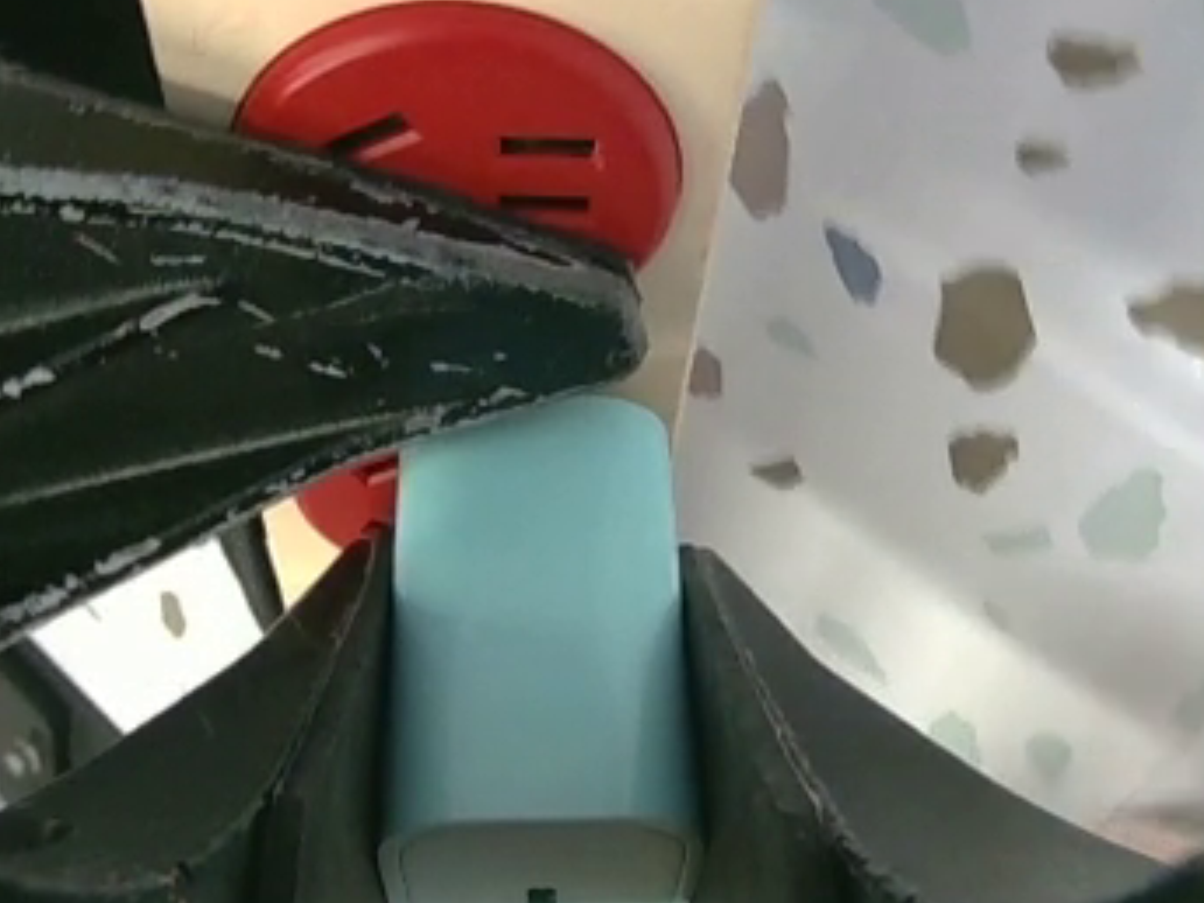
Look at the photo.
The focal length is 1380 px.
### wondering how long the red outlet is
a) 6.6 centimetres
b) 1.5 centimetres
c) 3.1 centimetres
c)

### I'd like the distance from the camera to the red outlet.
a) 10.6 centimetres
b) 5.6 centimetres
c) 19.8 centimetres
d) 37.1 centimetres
a)

